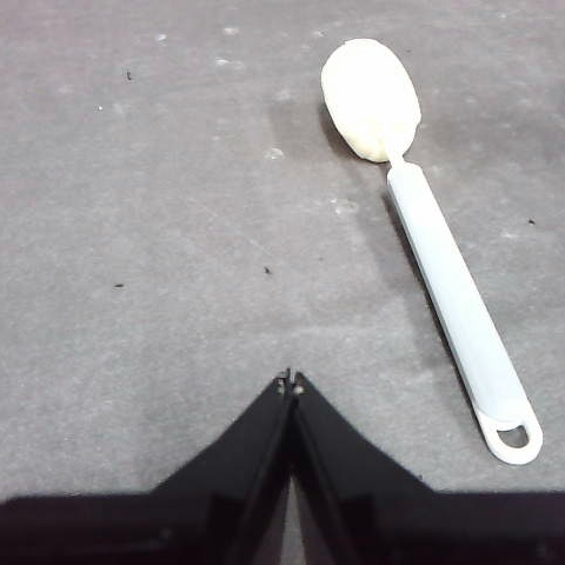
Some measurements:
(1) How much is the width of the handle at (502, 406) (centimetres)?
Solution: 1.8 centimetres
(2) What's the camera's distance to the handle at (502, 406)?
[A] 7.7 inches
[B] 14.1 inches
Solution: A
